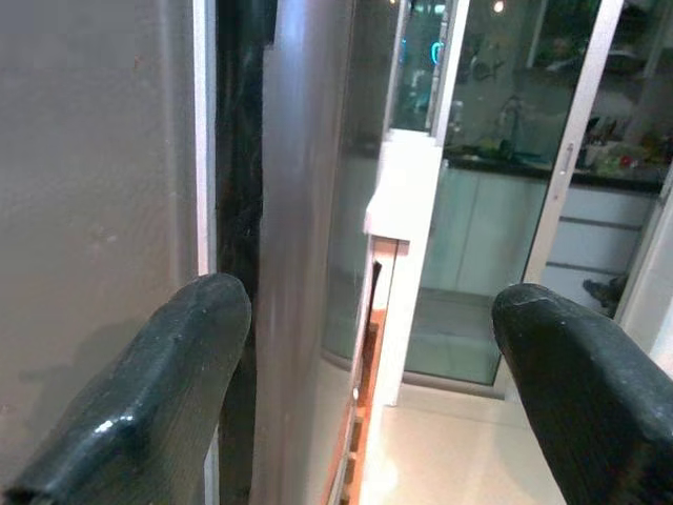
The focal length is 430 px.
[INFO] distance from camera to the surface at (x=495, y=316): 10.1 centimetres
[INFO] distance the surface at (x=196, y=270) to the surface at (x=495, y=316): 9.0 centimetres
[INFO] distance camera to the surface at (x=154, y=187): 12.1 centimetres
